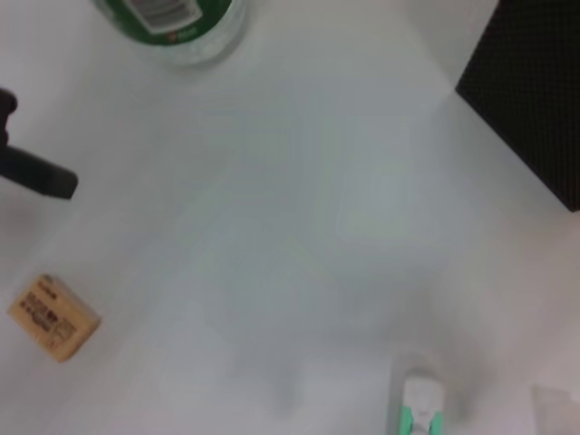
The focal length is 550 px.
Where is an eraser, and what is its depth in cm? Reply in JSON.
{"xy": [55, 317], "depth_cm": 23.0}
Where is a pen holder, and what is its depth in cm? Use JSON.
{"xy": [536, 91], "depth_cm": 18.1}
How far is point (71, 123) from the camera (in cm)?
25.3
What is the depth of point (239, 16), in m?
0.24
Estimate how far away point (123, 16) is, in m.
0.20
